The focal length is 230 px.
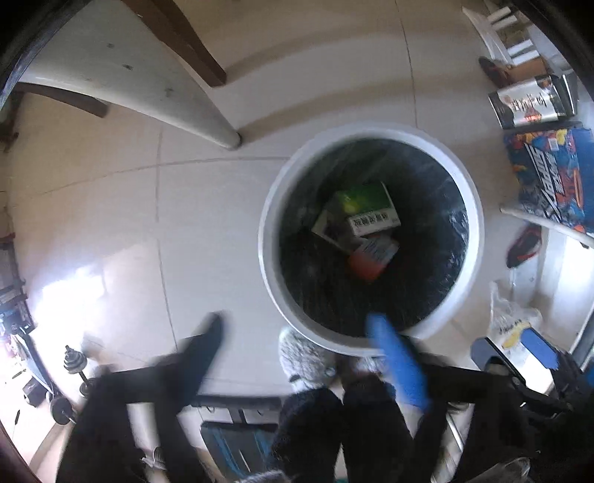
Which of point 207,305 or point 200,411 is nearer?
point 207,305

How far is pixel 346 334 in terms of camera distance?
250 millimetres

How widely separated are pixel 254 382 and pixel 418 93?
90.1cm

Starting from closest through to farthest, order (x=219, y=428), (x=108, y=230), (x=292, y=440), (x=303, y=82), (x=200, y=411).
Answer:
(x=292, y=440), (x=303, y=82), (x=108, y=230), (x=219, y=428), (x=200, y=411)

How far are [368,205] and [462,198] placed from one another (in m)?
0.146

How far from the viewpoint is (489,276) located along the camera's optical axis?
1.669 ft

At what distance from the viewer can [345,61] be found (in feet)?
1.243

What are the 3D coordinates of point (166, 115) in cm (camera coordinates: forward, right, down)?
(17.8, -13.9, -14.6)

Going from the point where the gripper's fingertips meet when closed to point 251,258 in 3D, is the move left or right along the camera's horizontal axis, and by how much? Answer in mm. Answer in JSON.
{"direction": "left", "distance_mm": 101}

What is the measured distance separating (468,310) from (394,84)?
0.662 metres

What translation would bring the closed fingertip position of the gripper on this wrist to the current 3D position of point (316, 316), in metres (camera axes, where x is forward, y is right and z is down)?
(0.123, 0.022, 0.037)

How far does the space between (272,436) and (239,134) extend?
826 millimetres

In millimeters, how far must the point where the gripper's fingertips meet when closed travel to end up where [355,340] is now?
148

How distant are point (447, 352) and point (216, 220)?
0.781m

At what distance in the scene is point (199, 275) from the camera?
50.2 cm

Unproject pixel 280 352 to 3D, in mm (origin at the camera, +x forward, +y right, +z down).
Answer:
(503, -41, 235)

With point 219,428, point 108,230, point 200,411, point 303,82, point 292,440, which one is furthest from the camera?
point 200,411

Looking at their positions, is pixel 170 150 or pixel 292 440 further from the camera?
pixel 170 150

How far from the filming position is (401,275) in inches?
12.78

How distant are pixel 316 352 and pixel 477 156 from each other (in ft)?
2.157

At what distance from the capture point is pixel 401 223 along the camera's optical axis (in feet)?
1.136

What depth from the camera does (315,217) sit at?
390 millimetres

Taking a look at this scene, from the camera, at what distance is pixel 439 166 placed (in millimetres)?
199

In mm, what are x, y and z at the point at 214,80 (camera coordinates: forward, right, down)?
(365, -182, -377)

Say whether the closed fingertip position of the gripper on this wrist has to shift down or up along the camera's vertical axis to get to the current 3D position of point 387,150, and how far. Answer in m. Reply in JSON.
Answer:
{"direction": "up", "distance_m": 0.150}

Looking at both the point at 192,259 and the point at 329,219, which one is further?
the point at 192,259

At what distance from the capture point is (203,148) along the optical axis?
1.416 feet
